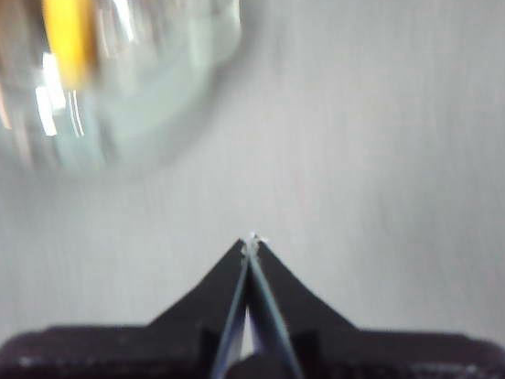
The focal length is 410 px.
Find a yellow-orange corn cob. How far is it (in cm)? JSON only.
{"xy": [68, 15], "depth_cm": 39.9}
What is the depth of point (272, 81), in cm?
49.8
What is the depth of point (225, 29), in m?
0.386
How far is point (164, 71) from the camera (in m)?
0.350
